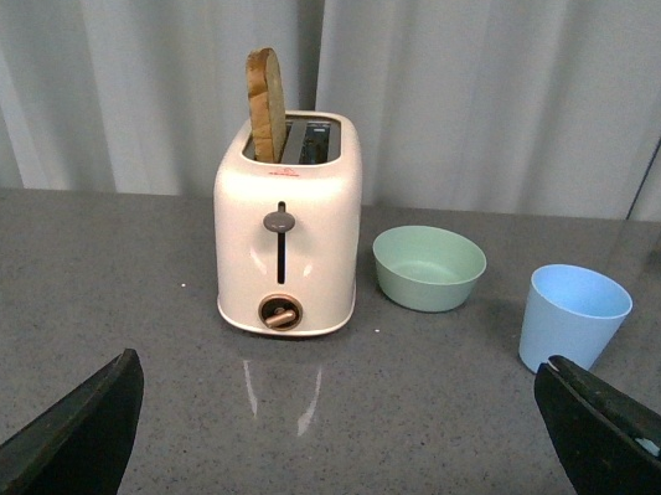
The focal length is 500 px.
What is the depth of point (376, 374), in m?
0.438
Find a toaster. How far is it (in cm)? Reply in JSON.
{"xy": [287, 216], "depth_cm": 38.1}
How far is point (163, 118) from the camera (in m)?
0.684
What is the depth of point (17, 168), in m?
0.749
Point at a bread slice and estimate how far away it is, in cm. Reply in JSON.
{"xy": [264, 88], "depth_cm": 42.2}
